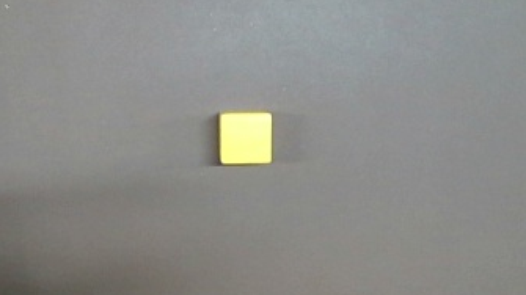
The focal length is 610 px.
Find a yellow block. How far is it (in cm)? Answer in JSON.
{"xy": [247, 132], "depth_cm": 63.1}
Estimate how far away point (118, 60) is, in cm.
64.1
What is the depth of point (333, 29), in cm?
63.5
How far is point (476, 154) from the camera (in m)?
0.658
